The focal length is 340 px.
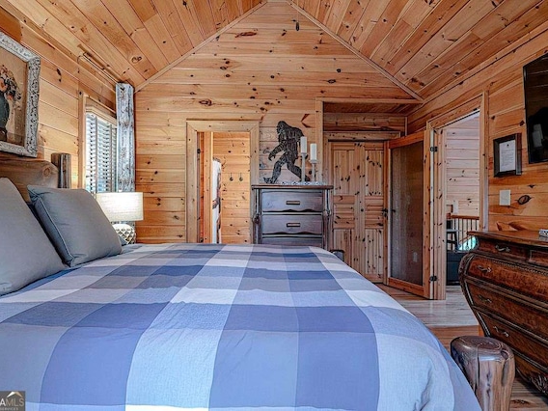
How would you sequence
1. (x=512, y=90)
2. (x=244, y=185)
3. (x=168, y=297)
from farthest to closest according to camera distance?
(x=244, y=185) > (x=512, y=90) > (x=168, y=297)

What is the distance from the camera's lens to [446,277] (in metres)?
4.30

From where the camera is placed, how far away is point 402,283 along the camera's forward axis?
445cm

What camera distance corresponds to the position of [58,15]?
2422mm

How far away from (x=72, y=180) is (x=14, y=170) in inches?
33.5

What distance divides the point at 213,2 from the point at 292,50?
99 cm

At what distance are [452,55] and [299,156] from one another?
1.78 m

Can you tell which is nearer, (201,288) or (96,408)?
(96,408)

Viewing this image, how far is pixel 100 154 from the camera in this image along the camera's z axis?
3.42 m

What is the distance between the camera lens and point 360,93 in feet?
13.0

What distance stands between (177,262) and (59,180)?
1.39 metres

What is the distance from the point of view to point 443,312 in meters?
3.46

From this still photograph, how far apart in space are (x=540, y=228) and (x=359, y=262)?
2.74 meters

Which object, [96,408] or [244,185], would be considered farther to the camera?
[244,185]

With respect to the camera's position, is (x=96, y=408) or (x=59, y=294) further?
(x=59, y=294)

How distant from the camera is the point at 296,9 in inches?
149

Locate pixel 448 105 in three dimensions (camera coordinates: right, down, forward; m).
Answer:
(1.84, -1.05, 3.58)

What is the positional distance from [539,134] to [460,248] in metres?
3.70

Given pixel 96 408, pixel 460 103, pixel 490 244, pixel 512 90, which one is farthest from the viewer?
pixel 460 103

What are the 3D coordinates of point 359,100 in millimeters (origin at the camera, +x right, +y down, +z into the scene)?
(1003, -1229, 3988)

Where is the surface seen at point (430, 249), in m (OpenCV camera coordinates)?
(1.82, 0.51, 3.94)

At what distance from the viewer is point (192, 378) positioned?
0.72m

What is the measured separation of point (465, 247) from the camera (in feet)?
18.1
